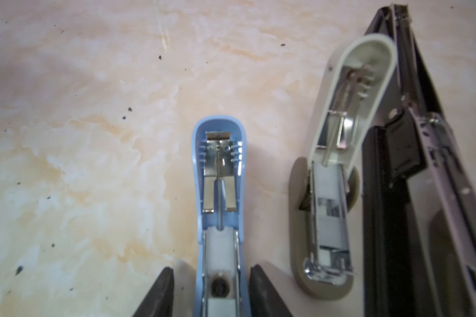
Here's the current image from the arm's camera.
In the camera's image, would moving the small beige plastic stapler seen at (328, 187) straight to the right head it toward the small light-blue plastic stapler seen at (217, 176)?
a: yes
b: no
b
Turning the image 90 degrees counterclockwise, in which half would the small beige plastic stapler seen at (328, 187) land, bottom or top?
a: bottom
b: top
b
